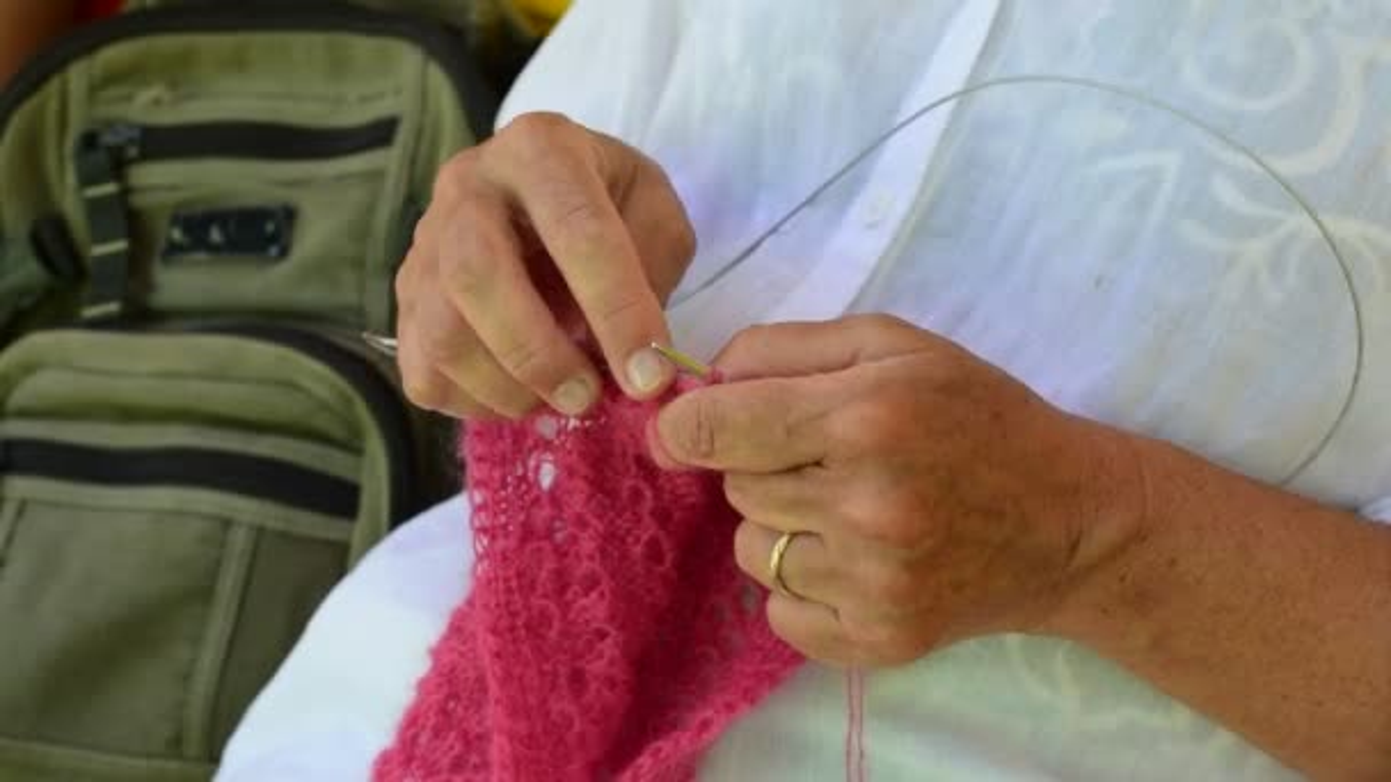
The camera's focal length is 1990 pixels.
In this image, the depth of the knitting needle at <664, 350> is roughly 61cm.
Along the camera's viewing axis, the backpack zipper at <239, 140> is 97cm out.
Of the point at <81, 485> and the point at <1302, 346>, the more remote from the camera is the point at <81, 485>.
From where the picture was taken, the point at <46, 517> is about 93cm away.
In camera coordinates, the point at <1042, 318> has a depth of 66cm.
